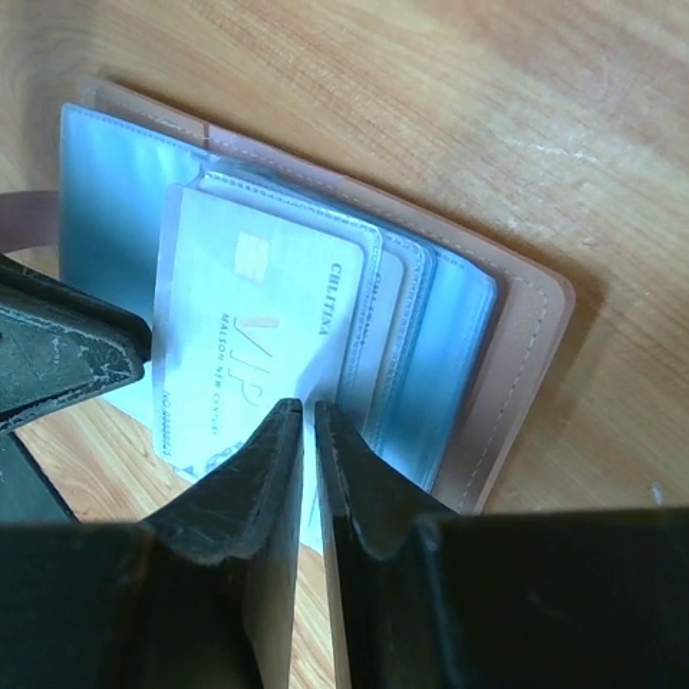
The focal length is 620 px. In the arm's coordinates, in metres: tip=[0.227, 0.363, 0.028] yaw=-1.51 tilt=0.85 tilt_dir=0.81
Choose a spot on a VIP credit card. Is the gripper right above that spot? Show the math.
VIP credit card: at (254, 276)
Spot straight below the gripper: (337, 393)
Offset right in the image ≈ -0.011 m
Offset up in the image ≈ 0.033 m
Image right, in the arm's axes = (cos(yaw), sin(yaw)) = (cos(-1.51), sin(-1.51)) = (0.061, -0.998)
Image up, in the arm's axes = (-sin(yaw), cos(yaw)) = (0.998, 0.061)
Move = offset right · image right + offset up · image up = -0.011 · (0.061, -0.998) + 0.033 · (0.998, 0.061) = (0.032, 0.013) m
Goal = tip + move = (0.227, 0.363) + (0.032, 0.013) = (0.259, 0.376) m
Length of the move = √(0.032² + 0.013²) = 0.035 m
Lined up (within 0.02 m)? 0.035 ≥ 0.02, so no
